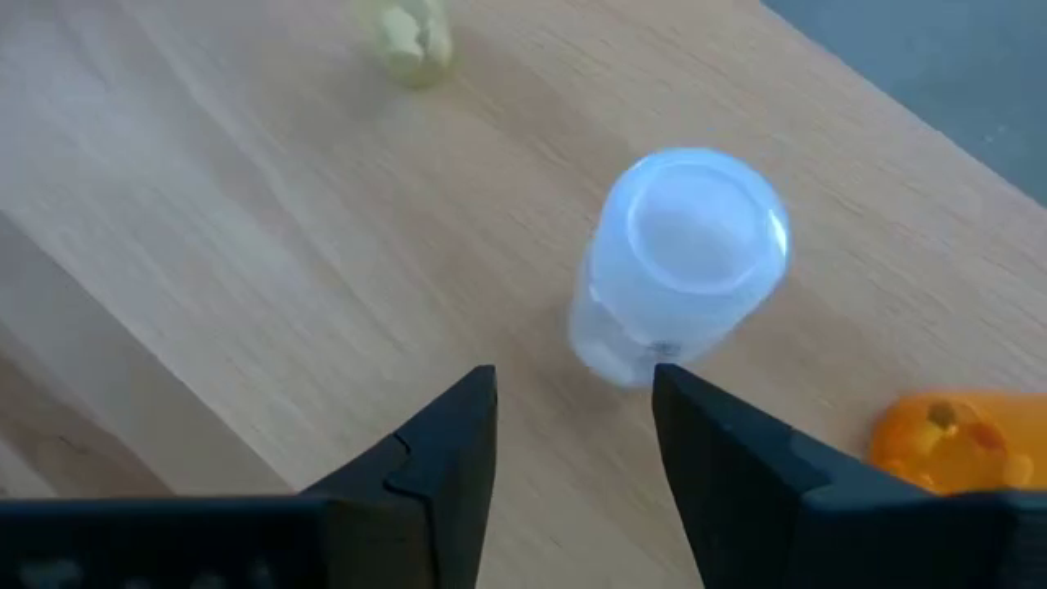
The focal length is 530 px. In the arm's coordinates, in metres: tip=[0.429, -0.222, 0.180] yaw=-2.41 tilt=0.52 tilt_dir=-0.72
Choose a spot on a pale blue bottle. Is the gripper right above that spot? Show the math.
Pale blue bottle: at (679, 262)
Going straight down, the gripper lands at: (581, 384)
Gap right in the picture ≈ 0.016 m
Gap up in the picture ≈ 0.021 m
Picture right, in the arm's axes = (cos(yaw), sin(yaw)) = (cos(-2.41), sin(-2.41)) = (-0.744, -0.668)
Picture up, in the arm's axes = (-sin(yaw), cos(yaw)) = (0.668, -0.744)
Move = gap right × picture right + gap up × picture up = 0.016 × (-0.744, -0.668) + 0.021 × (0.668, -0.744) = (0.002, -0.026) m
New position = tip + move = (0.429, -0.222) + (0.002, -0.026) = (0.431, -0.248) m
Length of the move = √(0.002² + (-0.026)²) = 0.026 m
Lined up (within 0.02 m)? 0.026 ≥ 0.02, so no
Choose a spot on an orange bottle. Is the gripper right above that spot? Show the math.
Orange bottle: at (941, 439)
Going straight down, the gripper lands at: (581, 384)
Gap right in the picture ≈ 0.089 m
Gap up in the picture ≈ -0.013 m
Picture right, in the arm's axes = (cos(yaw), sin(yaw)) = (cos(-2.41), sin(-2.41)) = (-0.744, -0.668)
Picture up, in the arm's axes = (-sin(yaw), cos(yaw)) = (0.668, -0.744)
Move = gap right × picture right + gap up × picture up = 0.089 × (-0.744, -0.668) + (-0.013) × (0.668, -0.744) = (-0.075, -0.050) m
New position = tip + move = (0.429, -0.222) + (-0.075, -0.050) = (0.354, -0.272) m
Length of the move = √((-0.075)² + (-0.050)²) = 0.090 m
Lined up (within 0.02 m)? 0.090 ≥ 0.02, so no
